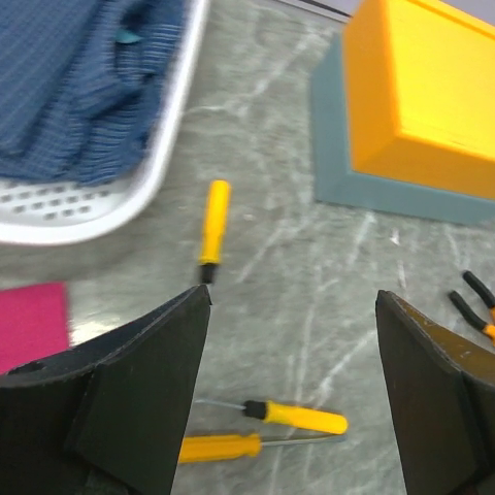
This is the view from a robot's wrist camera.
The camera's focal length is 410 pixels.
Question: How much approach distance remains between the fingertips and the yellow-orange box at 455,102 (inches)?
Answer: 9.7 inches.

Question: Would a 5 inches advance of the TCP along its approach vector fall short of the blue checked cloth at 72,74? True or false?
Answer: True.

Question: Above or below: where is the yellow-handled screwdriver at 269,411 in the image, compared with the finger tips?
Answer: Below.

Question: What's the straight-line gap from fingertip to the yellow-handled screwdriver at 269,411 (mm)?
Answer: 227 millimeters.

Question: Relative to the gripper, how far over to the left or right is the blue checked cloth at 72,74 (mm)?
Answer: Left by 186 millimeters.

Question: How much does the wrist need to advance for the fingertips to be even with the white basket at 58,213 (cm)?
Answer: 14.2 centimeters.

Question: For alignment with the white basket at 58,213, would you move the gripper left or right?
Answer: Left.

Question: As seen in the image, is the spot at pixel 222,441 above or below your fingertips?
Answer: Below.

